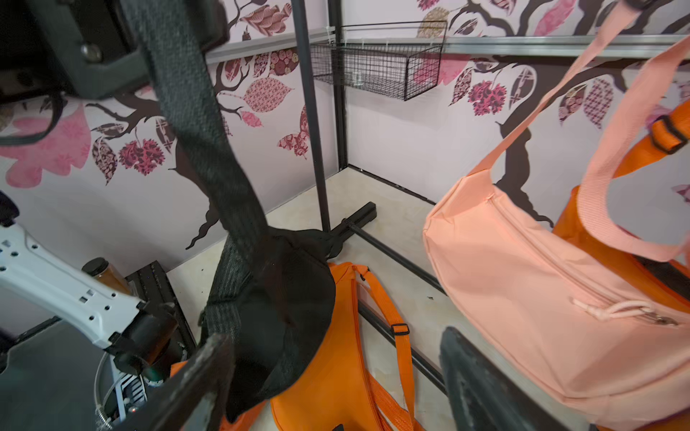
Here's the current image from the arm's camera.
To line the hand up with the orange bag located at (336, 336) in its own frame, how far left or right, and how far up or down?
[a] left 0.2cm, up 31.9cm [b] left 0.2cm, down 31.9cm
b
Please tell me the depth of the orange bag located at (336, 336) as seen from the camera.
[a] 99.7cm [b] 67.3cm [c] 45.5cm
c
